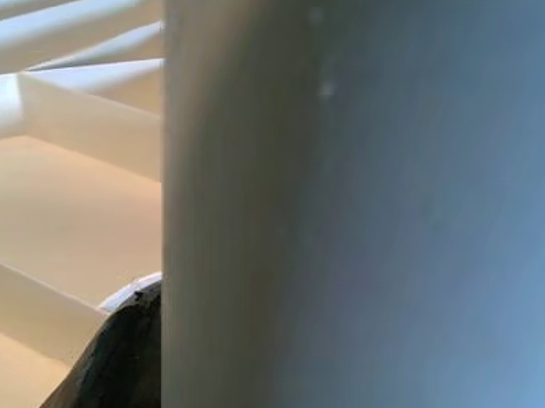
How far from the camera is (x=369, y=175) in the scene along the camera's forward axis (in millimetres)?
47

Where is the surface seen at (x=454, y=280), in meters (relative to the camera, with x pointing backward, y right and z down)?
(-0.049, 0.016, 0.007)

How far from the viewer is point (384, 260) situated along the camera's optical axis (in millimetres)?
49

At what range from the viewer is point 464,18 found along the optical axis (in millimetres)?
42

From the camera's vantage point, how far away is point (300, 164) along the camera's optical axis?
48 millimetres

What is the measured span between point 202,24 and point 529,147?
0.03 m

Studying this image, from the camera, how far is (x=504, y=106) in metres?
0.04

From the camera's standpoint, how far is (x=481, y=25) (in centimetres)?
4.2

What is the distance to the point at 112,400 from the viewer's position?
6.0 centimetres

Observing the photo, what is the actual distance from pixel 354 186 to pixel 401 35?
0.01 metres

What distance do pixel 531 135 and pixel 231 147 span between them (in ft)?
0.08

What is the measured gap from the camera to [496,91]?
4.4cm

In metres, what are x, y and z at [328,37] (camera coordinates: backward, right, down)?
(-0.045, 0.004, -0.013)

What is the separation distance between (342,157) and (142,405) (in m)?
0.04

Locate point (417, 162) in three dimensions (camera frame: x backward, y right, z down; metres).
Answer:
(-0.046, 0.012, -0.003)

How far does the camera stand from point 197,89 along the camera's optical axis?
53 mm
